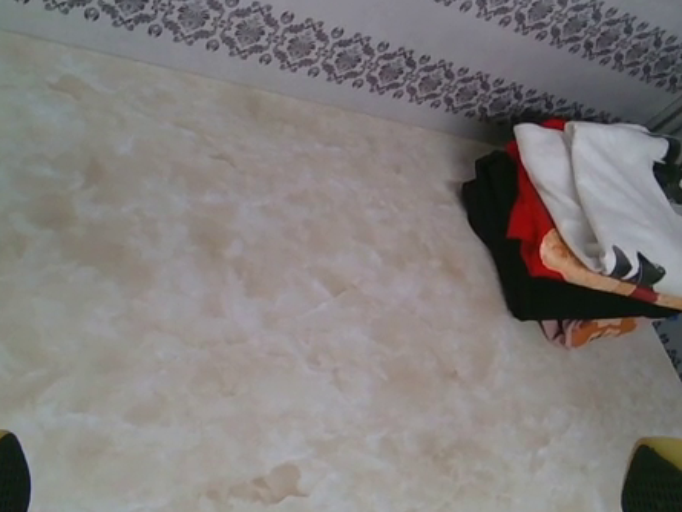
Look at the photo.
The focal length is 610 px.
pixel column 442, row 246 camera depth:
27.2 inches
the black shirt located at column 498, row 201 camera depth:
28.2 inches
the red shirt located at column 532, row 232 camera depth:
26.4 inches
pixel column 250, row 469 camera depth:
17.5 inches
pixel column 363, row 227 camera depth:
25.4 inches
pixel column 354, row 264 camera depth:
23.9 inches
